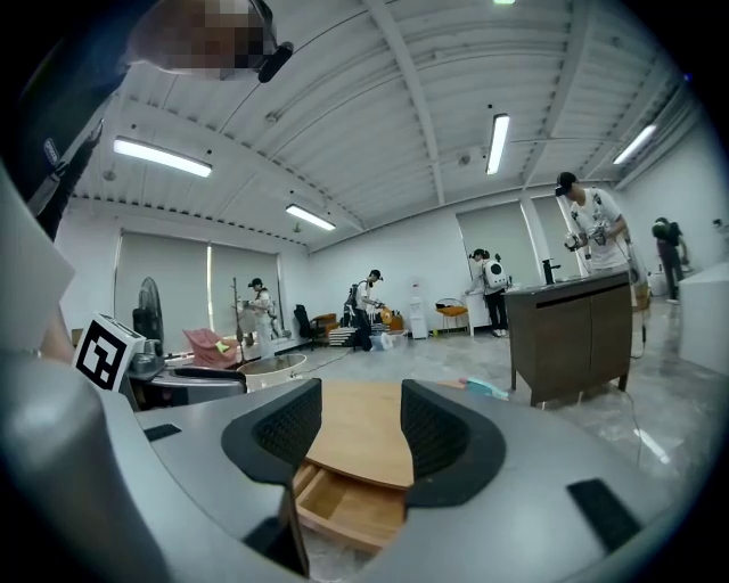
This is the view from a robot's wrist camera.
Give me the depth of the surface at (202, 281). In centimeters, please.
approx. 247.6 centimeters
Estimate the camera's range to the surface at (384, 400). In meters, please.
approx. 0.575 meters
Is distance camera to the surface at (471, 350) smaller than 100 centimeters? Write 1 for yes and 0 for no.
0
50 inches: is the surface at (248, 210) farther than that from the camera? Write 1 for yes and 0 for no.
1
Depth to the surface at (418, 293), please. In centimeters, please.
approx. 333.6 centimeters
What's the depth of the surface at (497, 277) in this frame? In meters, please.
approx. 2.125 meters
